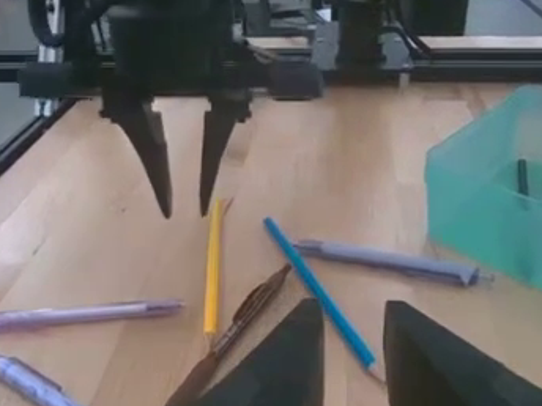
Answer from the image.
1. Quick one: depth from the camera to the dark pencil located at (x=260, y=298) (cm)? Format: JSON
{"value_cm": 34.5}
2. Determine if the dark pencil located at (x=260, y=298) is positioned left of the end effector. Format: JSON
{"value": true}
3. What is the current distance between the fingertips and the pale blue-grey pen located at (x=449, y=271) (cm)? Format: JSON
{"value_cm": 26.0}
